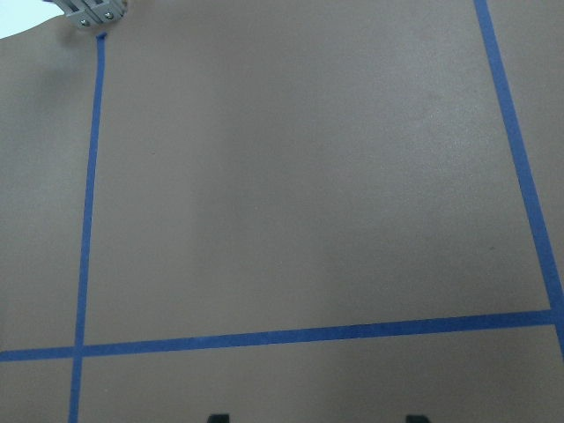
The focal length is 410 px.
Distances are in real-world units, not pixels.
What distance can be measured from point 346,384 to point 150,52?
394 millimetres

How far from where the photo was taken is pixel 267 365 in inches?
12.73

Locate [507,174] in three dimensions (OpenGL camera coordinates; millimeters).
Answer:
(173, 28, -312)

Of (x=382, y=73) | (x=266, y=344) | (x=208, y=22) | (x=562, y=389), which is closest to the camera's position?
(x=562, y=389)

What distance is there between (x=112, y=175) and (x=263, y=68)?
0.624 feet

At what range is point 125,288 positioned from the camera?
379mm

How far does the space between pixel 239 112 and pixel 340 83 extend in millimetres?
101

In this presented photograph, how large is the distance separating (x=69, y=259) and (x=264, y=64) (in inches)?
10.86

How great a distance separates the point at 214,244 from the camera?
0.366 metres

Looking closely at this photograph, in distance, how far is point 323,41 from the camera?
1.289ft

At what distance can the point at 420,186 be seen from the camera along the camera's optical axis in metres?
0.329

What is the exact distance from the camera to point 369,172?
1.129 ft

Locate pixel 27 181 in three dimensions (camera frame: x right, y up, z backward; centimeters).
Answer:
(-28.3, 3.2, -45.2)

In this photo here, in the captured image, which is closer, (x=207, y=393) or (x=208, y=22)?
(x=207, y=393)

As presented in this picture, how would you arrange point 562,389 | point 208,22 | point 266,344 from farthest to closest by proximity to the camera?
point 208,22, point 266,344, point 562,389

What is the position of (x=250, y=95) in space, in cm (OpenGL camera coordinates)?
(-3.1, 11.3, -40.0)

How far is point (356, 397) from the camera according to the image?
299mm

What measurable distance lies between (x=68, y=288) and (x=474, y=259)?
0.367 meters

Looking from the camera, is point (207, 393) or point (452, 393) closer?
point (452, 393)

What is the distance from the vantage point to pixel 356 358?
0.306 metres

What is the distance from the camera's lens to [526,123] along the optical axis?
319 mm

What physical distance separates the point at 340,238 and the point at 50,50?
1.426 feet

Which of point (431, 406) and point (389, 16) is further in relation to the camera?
point (389, 16)
